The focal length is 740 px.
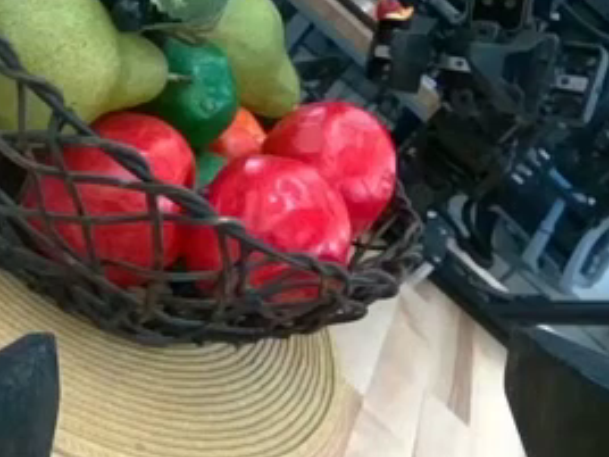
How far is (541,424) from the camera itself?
3.95 inches

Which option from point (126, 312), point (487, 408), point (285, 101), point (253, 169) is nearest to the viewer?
point (126, 312)

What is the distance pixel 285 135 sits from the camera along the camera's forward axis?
1.395 feet

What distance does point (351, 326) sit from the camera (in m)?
0.565

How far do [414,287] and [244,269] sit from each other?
46.8 cm

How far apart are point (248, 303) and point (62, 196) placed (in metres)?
0.088

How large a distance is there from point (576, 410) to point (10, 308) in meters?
0.283

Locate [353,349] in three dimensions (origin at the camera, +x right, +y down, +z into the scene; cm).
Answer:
(3.3, 8.7, 53.9)

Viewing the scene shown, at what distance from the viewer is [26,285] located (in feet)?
1.109

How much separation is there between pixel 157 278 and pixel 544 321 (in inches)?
22.83

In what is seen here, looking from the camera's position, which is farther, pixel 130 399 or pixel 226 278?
pixel 130 399

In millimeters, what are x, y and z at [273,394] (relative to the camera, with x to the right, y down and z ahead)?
(-19, 94, 418)

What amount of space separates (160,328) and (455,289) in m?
0.507

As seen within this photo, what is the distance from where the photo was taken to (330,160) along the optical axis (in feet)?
1.351

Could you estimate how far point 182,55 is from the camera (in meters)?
0.371

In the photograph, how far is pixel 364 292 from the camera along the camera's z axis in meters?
0.338

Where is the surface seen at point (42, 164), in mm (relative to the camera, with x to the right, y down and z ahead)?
(-97, -23, 262)

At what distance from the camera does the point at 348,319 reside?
358mm

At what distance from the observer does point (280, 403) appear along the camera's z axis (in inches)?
16.38

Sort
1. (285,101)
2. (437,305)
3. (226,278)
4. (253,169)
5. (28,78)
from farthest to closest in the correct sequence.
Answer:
(437,305) → (285,101) → (253,169) → (226,278) → (28,78)

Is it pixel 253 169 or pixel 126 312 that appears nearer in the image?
pixel 126 312

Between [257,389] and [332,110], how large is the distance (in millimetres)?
166
